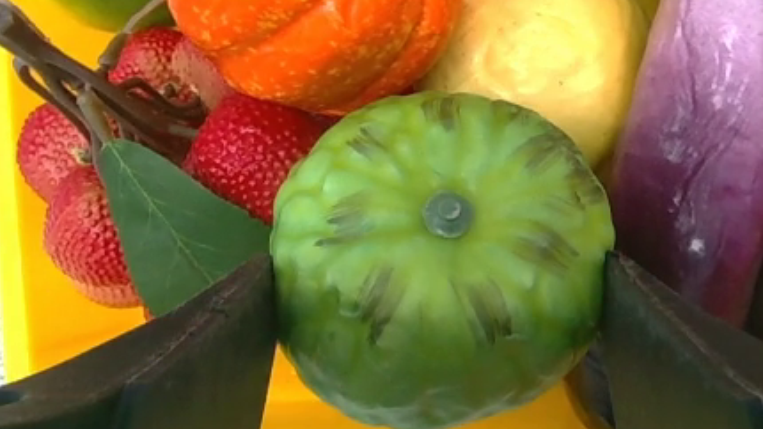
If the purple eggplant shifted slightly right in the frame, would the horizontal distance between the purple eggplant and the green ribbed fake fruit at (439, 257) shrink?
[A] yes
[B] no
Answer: B
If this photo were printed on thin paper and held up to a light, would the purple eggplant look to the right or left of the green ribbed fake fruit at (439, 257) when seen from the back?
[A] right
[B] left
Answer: B
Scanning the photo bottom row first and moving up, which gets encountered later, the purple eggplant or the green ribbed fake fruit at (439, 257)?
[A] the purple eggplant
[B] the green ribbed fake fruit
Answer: A
